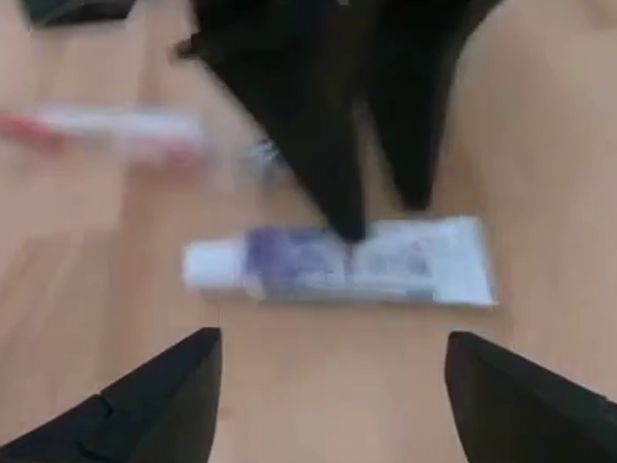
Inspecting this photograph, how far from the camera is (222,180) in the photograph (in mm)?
221

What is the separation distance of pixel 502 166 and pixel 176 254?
12.7 cm

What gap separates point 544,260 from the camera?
185 mm

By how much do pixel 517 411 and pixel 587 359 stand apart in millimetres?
104

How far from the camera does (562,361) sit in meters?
0.166

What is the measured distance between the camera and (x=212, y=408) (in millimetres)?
95

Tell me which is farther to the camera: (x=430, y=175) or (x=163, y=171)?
(x=163, y=171)

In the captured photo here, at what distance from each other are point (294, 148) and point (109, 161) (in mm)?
104

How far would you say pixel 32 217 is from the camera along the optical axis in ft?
0.727

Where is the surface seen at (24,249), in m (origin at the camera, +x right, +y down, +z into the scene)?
(-0.113, 0.007, 0.213)

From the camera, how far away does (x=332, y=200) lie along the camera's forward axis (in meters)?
0.172

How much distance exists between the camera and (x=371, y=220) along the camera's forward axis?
0.664 ft

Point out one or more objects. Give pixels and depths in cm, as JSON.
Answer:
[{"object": "table", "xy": [332, 346], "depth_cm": 17.6}]

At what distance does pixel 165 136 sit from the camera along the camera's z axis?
0.233 metres

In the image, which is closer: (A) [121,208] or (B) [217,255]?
(B) [217,255]

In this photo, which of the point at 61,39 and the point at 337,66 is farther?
the point at 61,39

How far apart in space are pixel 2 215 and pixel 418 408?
0.600 ft

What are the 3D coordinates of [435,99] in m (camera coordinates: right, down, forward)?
(0.043, -0.045, 0.188)
